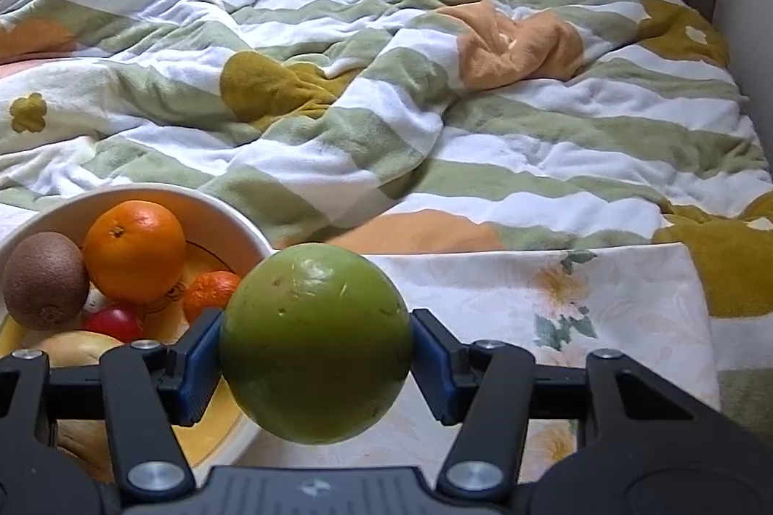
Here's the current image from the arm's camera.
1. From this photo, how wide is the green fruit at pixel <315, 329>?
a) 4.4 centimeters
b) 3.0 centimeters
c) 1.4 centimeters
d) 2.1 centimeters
a)
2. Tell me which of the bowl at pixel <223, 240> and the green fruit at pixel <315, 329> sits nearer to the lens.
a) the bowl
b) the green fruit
b)
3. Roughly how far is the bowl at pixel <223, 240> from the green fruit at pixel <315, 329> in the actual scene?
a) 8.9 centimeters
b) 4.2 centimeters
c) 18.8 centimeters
c)
